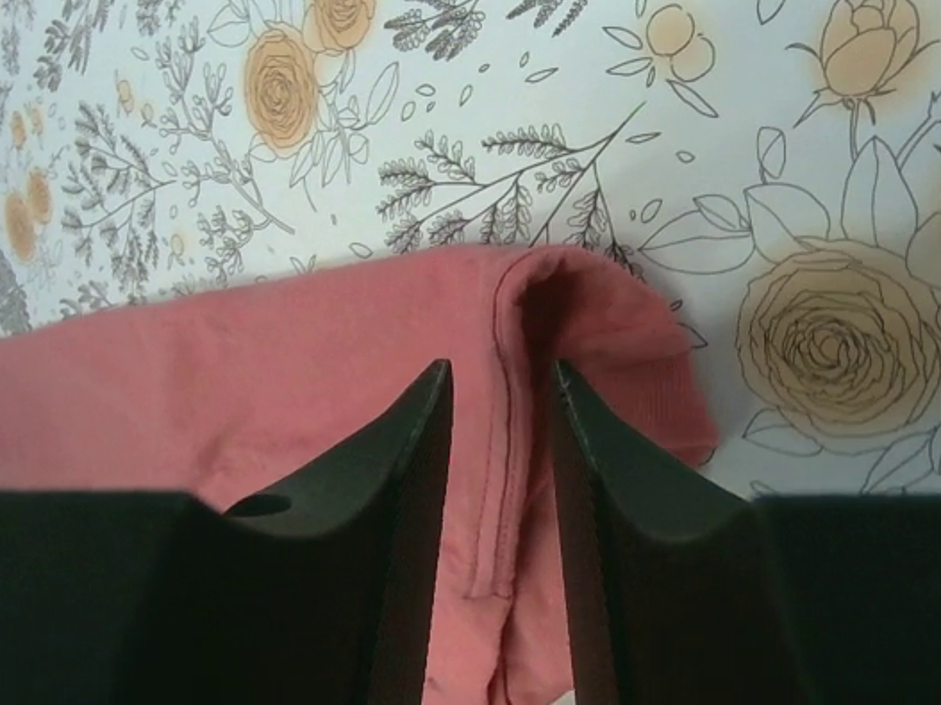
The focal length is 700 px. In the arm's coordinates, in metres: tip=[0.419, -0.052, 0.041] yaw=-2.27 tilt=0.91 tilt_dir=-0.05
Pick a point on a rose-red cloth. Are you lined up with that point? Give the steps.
Rose-red cloth: pixel (206, 393)
Going straight down, the gripper lands at: (530, 362)
Offset right in the picture ≈ -0.168 m
Offset up in the picture ≈ -0.049 m
Picture right, in the arm's axes = (cos(yaw), sin(yaw)) = (cos(-2.27), sin(-2.27)) = (-0.644, -0.765)
Picture up, in the arm's axes = (-sin(yaw), cos(yaw)) = (0.765, -0.644)
Move = offset right × picture right + offset up × picture up = -0.168 × (-0.644, -0.765) + (-0.049) × (0.765, -0.644) = (0.071, 0.160) m
New position = tip + move = (0.419, -0.052) + (0.071, 0.160) = (0.490, 0.108) m
Length of the move = √(0.071² + 0.160²) = 0.175 m
Lined up (within 0.02 m)? 0.175 ≥ 0.02, so no
